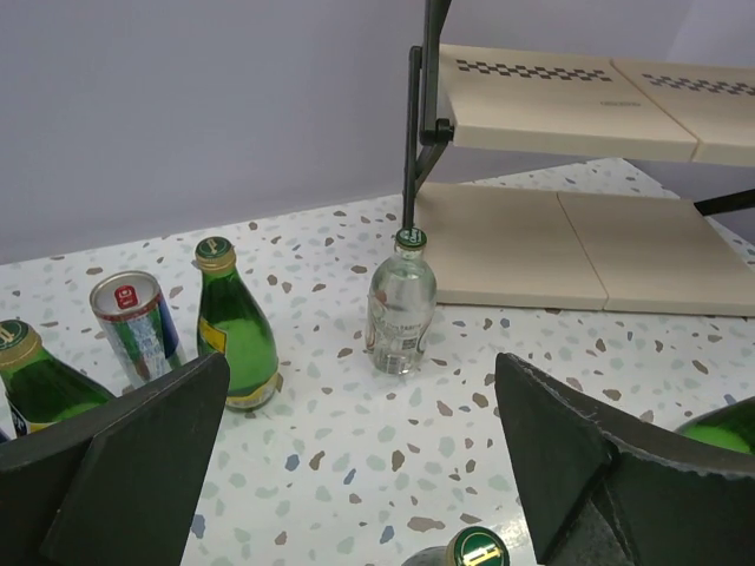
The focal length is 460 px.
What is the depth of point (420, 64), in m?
0.450
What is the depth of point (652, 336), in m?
0.560
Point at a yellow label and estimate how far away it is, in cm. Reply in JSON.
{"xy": [210, 335], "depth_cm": 37.2}
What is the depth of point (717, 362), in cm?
53.8
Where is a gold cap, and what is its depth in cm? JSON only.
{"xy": [19, 339], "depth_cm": 27.0}
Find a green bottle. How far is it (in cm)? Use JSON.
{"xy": [231, 324], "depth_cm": 37.1}
